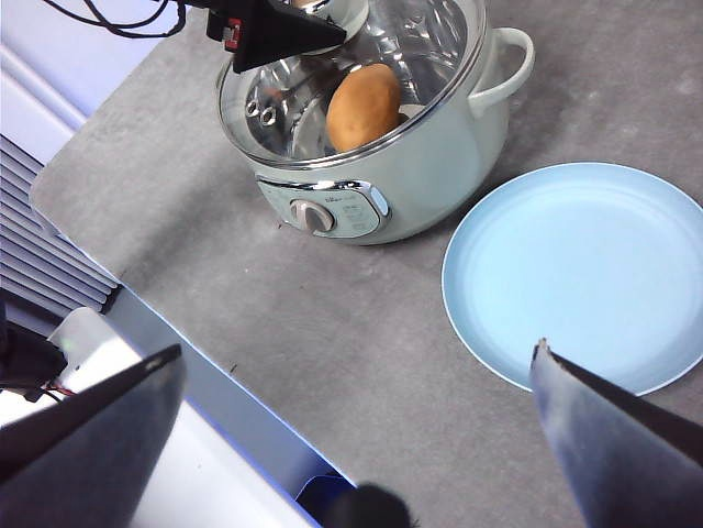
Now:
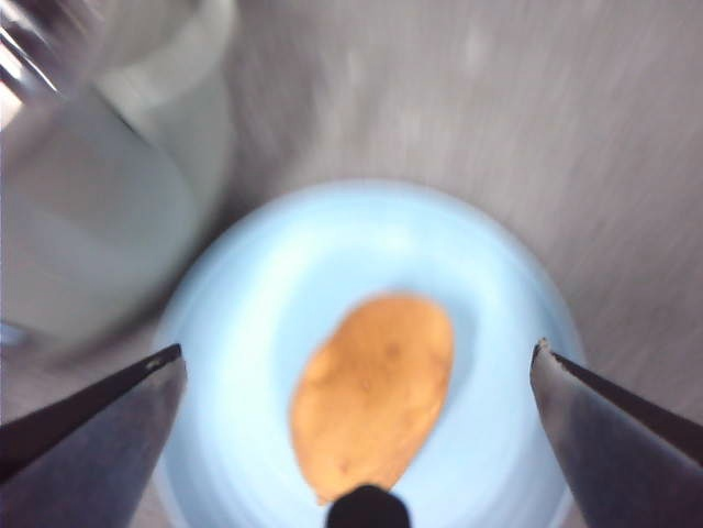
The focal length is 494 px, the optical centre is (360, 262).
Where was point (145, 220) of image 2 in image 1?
[463, 166]
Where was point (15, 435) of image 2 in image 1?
on the gripper
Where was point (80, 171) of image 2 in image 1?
[449, 131]
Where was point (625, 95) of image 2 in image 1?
out of view
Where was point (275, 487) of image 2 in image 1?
[506, 327]
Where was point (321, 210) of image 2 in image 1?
[558, 178]
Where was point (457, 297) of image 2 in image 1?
[646, 239]
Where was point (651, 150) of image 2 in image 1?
out of view
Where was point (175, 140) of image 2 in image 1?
[487, 125]
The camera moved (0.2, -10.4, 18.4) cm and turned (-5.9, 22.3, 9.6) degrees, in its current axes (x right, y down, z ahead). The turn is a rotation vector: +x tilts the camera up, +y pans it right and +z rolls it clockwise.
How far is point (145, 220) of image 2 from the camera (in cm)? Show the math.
In image 1: (463, 166)
Lens distortion: small
With the camera's turn undone = (463, 166) rotated by (5.9, -22.3, -9.6) degrees = (247, 111)
Disparity in y = 111 - 220 = -109 px
Pixels from centre = 111 - 262 = -151 px
Depth = (focal length * move down - pixels from centre * move ahead) / disparity = (494 * (-10.4) - (-151) * 18.4) / (-109) = (-5137.6 - (-2778.4)) / (-109) = -2359.2 / (-109) = 21.6 cm
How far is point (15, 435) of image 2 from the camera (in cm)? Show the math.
In image 1: it moves with the camera, so can't triangulate
Depth ≈ 8.3 cm
